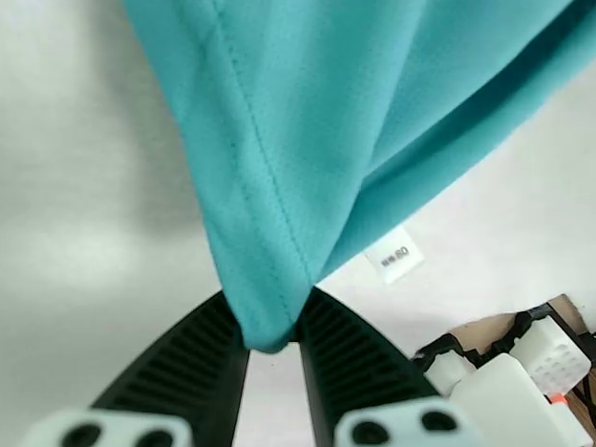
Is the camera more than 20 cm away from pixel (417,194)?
nope
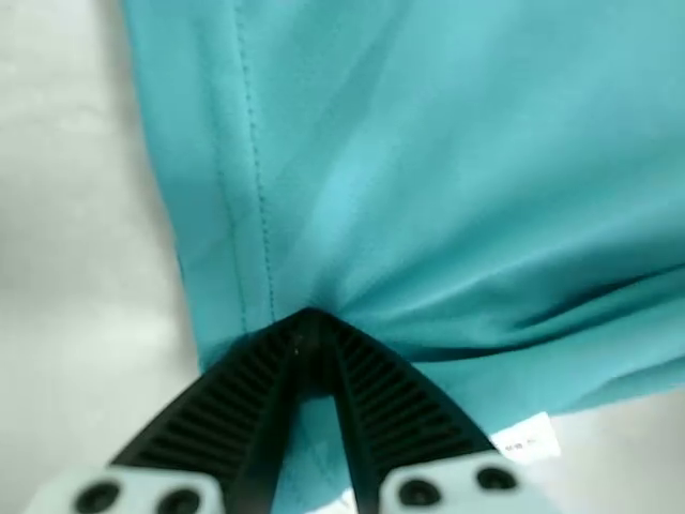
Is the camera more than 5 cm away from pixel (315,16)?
yep
